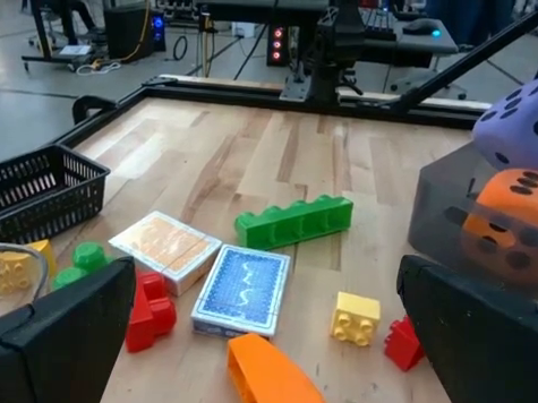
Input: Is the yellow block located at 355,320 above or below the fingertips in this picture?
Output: below
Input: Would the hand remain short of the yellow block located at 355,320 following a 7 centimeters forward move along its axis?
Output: yes
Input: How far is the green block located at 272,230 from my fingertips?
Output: ~25.4 centimeters
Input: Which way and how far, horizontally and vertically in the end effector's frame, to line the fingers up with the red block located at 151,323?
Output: left: 7.3 centimeters, down: 11.4 centimeters
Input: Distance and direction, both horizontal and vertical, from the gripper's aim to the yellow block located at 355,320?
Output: right: 7.7 centimeters, down: 11.7 centimeters
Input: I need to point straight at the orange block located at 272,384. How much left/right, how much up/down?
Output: right: 1.1 centimeters, down: 12.1 centimeters
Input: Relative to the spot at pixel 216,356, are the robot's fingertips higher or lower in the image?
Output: higher
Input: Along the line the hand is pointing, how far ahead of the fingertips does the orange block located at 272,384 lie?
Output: ~7.5 centimeters
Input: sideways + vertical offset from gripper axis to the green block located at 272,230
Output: right: 2.4 centimeters, down: 9.0 centimeters
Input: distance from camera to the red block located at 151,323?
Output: ~26.6 centimeters
